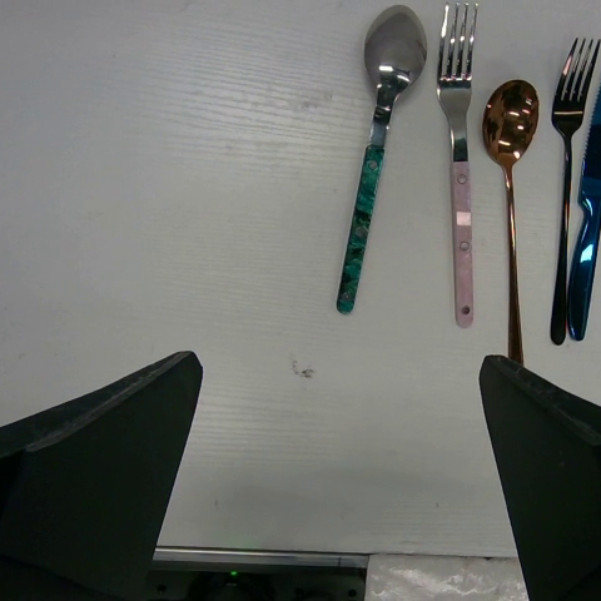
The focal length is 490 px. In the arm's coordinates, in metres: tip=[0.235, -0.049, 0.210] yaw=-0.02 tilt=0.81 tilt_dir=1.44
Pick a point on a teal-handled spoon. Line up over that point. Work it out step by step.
Teal-handled spoon: pixel (387, 75)
Where the gripper would land: (316, 310)
Offset right in the image ≈ 0.046 m
Offset up in the image ≈ 0.155 m
Image right, in the arm's axes = (cos(yaw), sin(yaw)) = (cos(-0.02), sin(-0.02)) = (1.000, -0.020)
Image up, in the arm's axes = (-sin(yaw), cos(yaw)) = (0.020, 1.000)
Move = offset right * image right + offset up * image up = 0.046 * (1.000, -0.020) + 0.155 * (0.020, 1.000) = (0.049, 0.154) m
Goal = tip + move = (0.235, -0.049) + (0.049, 0.154) = (0.284, 0.105) m
Distance to move = sqrt(0.049^2 + 0.154^2) = 0.162 m
Already lined up (within 0.02 m)? 0.162 >= 0.02, so no
